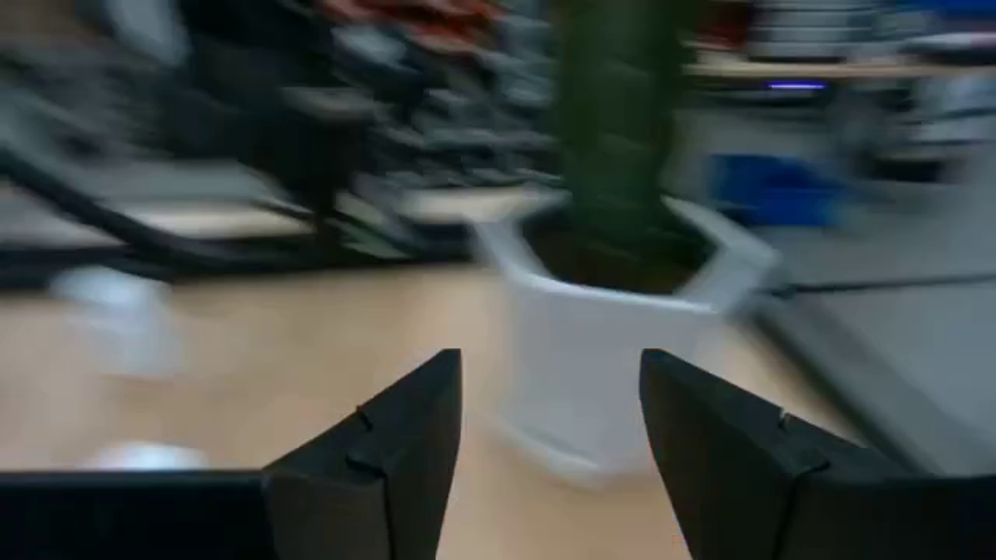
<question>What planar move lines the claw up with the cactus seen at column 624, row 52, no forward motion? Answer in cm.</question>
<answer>3.8 cm right; 7.1 cm up</answer>
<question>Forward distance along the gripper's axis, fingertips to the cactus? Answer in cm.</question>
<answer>around 12.3 cm</answer>
